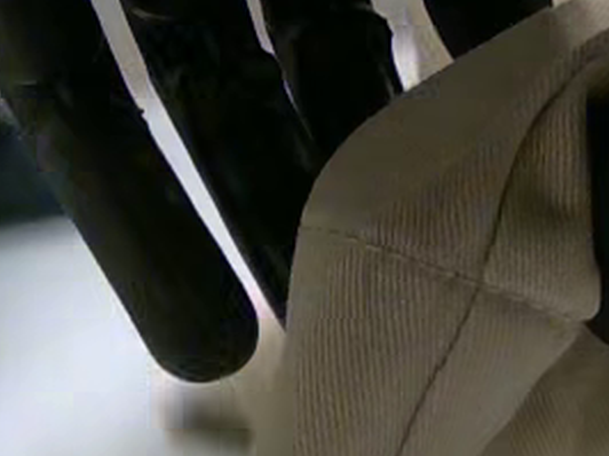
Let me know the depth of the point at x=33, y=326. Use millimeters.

313

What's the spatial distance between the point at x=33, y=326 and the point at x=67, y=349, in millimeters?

24

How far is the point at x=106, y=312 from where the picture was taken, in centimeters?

30.8

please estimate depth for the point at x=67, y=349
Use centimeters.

29.5

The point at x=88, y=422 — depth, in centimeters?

25.1

